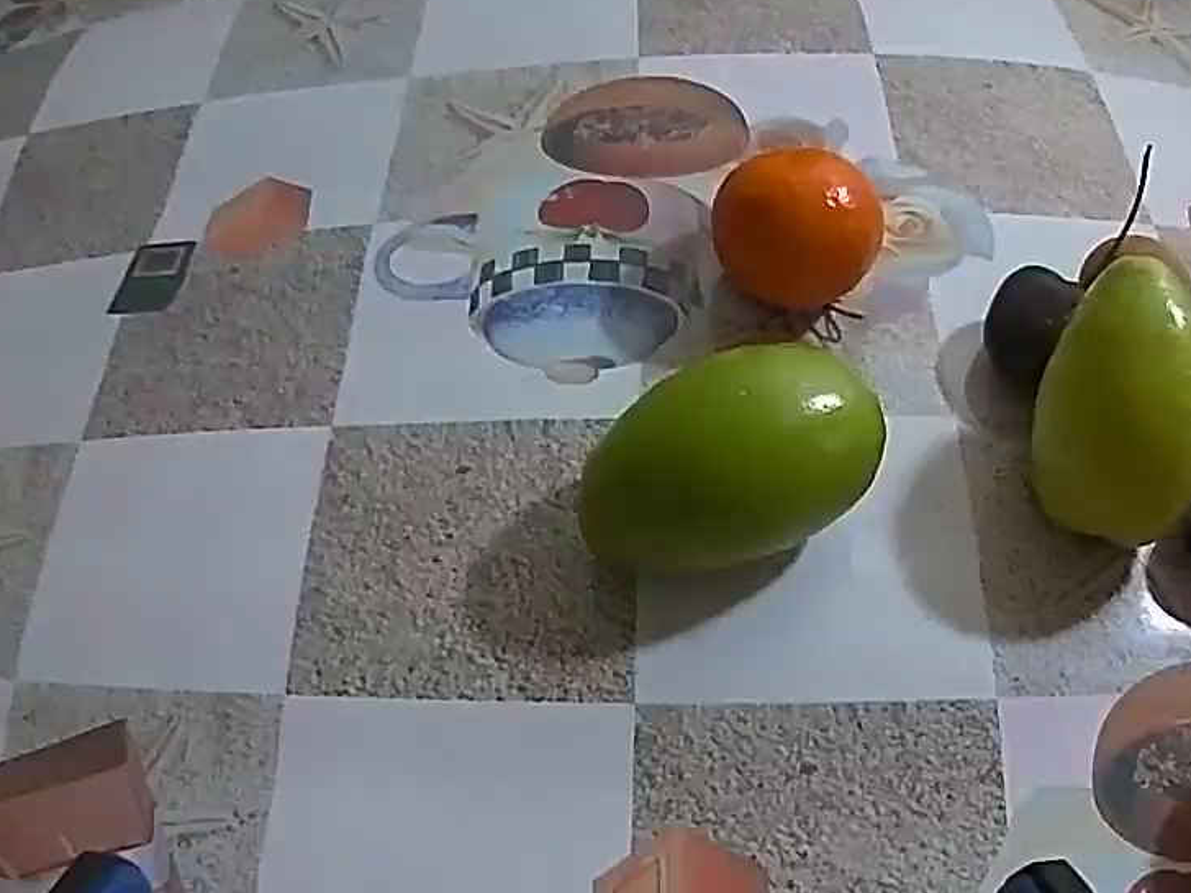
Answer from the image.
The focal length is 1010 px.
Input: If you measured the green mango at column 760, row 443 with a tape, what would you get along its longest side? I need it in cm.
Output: ~5.5 centimeters
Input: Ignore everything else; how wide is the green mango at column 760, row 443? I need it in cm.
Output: ~3.6 centimeters
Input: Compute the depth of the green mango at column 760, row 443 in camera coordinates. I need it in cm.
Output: ~16.4 centimeters
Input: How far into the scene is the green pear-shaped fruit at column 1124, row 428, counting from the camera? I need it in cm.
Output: ~15.5 centimeters
